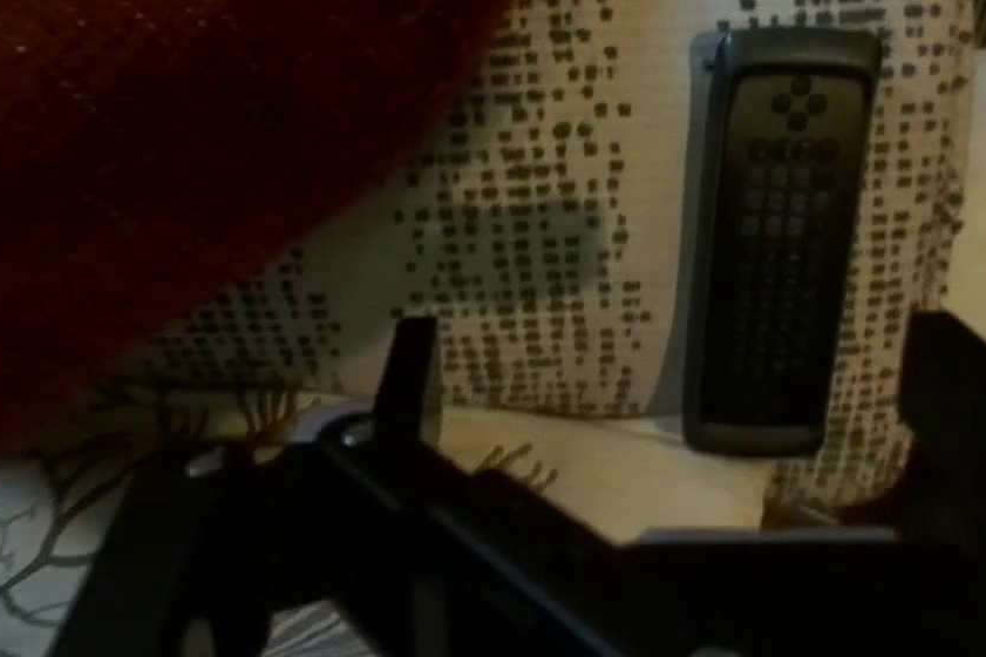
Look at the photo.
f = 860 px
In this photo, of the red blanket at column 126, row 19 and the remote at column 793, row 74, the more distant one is the remote.
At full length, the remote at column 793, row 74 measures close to 15.9cm.
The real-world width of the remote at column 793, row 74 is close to 5.4cm.
